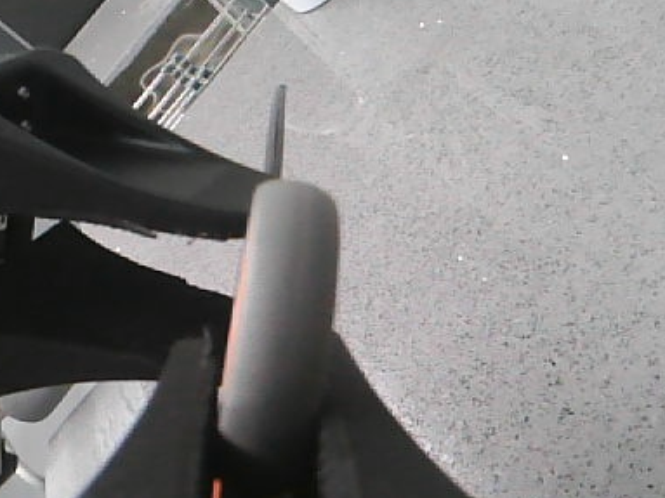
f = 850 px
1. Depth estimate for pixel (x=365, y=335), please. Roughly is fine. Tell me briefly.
61 centimeters or so.
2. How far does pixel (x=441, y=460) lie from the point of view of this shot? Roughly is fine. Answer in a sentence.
It's about 50 centimeters away.
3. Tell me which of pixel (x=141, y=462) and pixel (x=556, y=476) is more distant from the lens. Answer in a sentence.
My answer is pixel (x=556, y=476).
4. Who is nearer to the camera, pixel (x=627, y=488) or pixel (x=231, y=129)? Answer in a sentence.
Pixel (x=627, y=488) is nearer.
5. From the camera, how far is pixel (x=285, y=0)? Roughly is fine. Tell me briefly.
Looks like 109 centimeters.
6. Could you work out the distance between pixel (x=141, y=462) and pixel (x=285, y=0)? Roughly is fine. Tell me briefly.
Around 107 centimeters, point to point.
